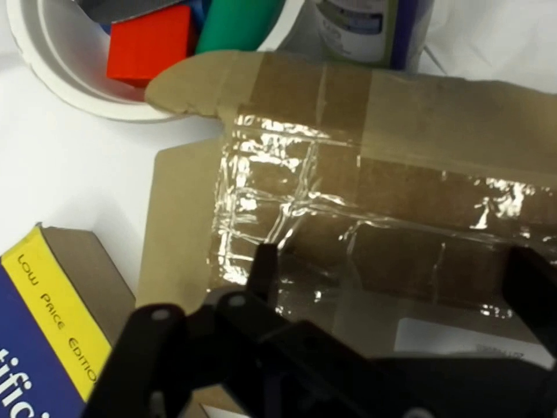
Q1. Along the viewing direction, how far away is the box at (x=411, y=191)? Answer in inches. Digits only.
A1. 5.9

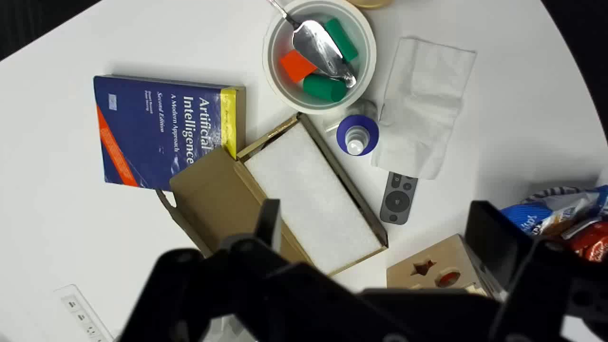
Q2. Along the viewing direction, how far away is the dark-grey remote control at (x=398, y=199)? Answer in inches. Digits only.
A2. 22.5

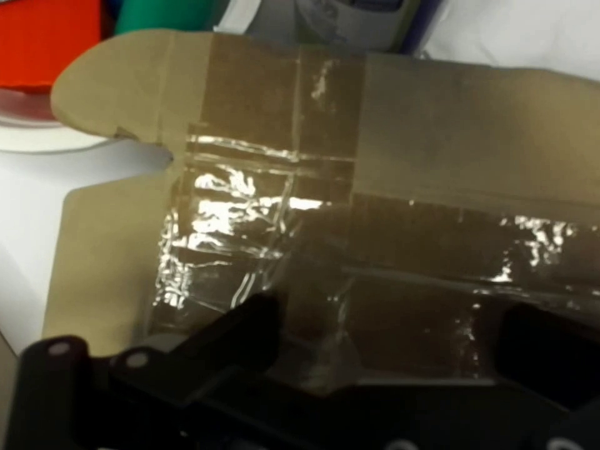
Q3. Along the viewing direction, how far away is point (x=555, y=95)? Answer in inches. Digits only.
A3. 5.9

